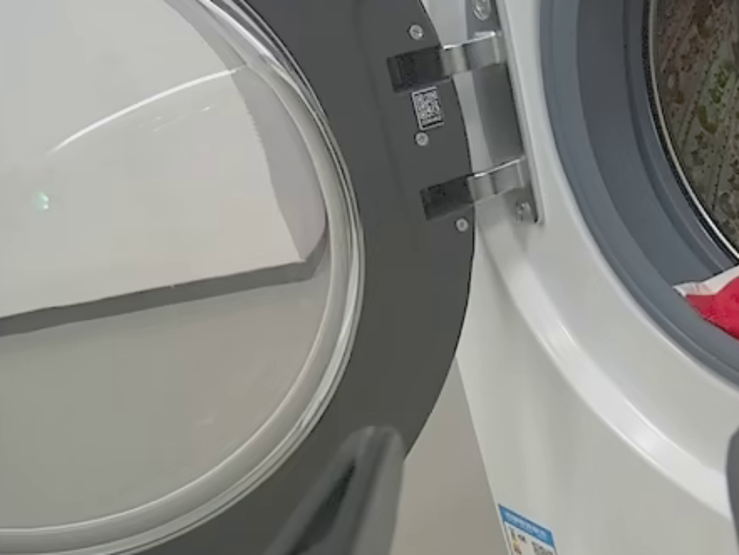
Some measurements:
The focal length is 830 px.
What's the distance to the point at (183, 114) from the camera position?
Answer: 400 mm
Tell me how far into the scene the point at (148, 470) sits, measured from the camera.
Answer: 428 mm
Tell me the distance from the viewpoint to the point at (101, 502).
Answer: 421 mm
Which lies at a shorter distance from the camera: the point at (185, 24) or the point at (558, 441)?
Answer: the point at (185, 24)
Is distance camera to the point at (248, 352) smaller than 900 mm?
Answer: yes
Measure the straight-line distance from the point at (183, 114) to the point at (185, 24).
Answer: 38 mm
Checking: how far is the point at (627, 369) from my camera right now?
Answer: 478 mm
